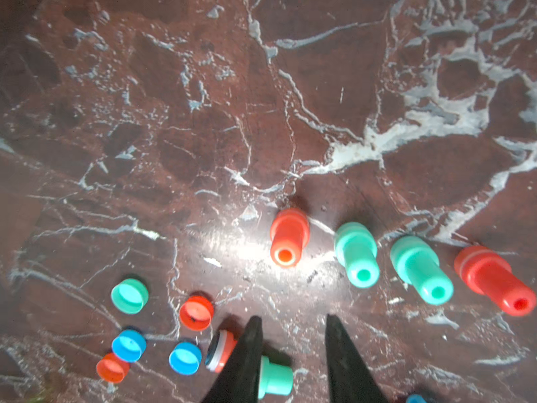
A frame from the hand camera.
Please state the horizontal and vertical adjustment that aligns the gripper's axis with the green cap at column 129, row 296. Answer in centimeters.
The sideways and vertical offset from the gripper's axis to the green cap at column 129, row 296 is 13.6 centimeters to the left and 6.2 centimeters down.
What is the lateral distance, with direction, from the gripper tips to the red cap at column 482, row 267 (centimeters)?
For the red cap at column 482, row 267: 11.9 centimeters to the right.
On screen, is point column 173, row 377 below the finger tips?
Yes.
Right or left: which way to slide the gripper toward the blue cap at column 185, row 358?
Confirmed: left.
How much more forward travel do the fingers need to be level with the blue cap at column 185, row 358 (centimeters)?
Around 5.8 centimeters to go.
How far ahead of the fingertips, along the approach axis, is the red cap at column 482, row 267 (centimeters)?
4.7 centimeters ahead.
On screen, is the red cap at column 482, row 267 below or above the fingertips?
The red cap at column 482, row 267 appears above the fingertips in the image.
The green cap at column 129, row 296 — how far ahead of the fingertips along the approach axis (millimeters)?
The green cap at column 129, row 296: 69 millimeters.
